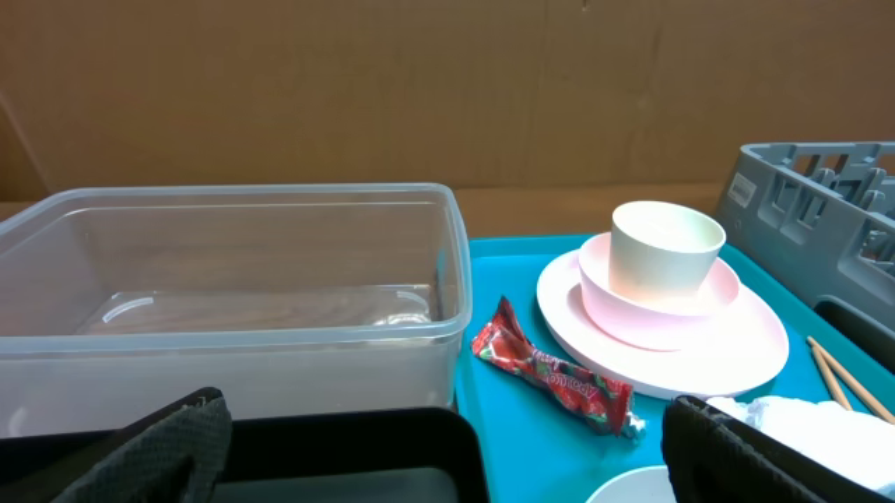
- If air were blown at the red wrapper located at <595, 396> from the photo's middle outward, which way would the red wrapper located at <595, 396> be pushed, left or right?
- Right
- The red wrapper located at <595, 396> sits toward which compass direction, east or west, if this photo was taken with the camera level and looking north?
- East
